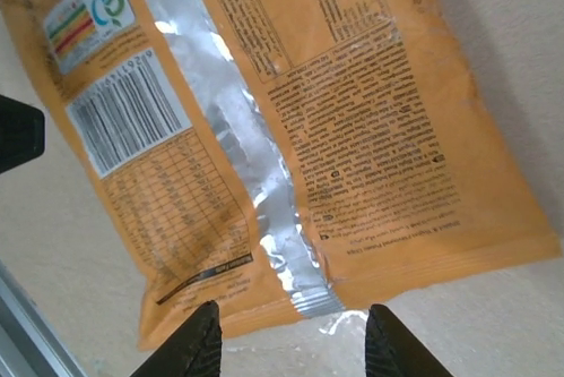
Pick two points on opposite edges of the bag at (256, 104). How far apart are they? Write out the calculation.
Real size ~ 13.1 cm
Edge pixels: (94, 184), (441, 15)
Size in the image = sqrt((441 - 94)**2 + (184 - 15)**2) = 386 px
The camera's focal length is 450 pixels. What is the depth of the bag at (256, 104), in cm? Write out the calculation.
Distance = focal length * real size / size in the image = 450 * 13.1 / 386 = 15.3 cm
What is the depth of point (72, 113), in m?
0.16
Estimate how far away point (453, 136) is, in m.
0.13
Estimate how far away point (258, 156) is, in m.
0.15
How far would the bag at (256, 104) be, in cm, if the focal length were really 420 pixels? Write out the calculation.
Distance = focal length * real size / size in the image = 420 * 13.1 / 386 = 14.3 cm
